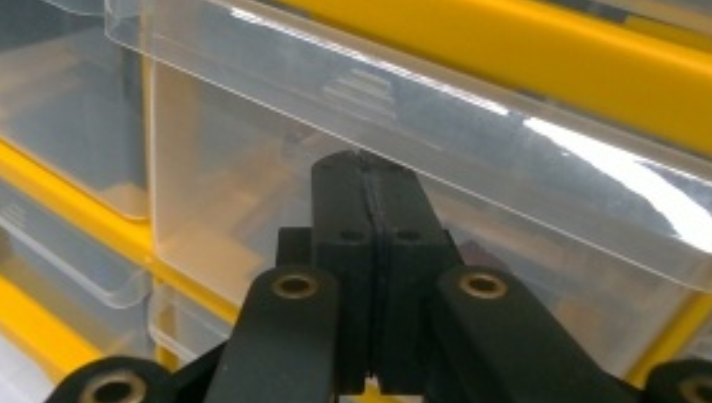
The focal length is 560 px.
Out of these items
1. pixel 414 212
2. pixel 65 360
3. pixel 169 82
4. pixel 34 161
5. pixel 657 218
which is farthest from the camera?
pixel 65 360

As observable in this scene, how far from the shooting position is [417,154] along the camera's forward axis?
8.0 centimetres

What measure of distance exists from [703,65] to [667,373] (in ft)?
0.14

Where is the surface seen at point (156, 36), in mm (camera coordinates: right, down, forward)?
(-41, -34, 112)

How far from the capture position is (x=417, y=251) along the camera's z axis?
0.269 ft

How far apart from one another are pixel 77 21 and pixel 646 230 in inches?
5.50

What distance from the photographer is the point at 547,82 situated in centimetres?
8.6

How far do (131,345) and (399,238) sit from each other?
168 millimetres

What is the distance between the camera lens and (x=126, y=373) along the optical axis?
60mm

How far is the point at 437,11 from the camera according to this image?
89 millimetres

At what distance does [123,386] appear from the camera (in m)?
0.06

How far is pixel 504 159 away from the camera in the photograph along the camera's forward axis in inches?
2.92

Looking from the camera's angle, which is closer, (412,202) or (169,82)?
(412,202)

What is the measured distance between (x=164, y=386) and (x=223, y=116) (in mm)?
79

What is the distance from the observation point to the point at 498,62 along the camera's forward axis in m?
0.09

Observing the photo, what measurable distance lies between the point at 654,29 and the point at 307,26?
0.180ft

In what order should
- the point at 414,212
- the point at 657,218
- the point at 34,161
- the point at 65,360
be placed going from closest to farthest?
the point at 657,218
the point at 414,212
the point at 34,161
the point at 65,360

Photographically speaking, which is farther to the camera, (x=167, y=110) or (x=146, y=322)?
(x=146, y=322)

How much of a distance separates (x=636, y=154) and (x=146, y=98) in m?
0.11

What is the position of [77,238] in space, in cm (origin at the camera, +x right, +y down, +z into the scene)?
(-9.5, 1.3, 18.2)

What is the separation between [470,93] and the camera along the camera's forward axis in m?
0.09

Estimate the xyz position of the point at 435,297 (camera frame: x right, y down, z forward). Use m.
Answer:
(0.011, 0.013, 0.077)

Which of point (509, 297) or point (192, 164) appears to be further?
point (192, 164)
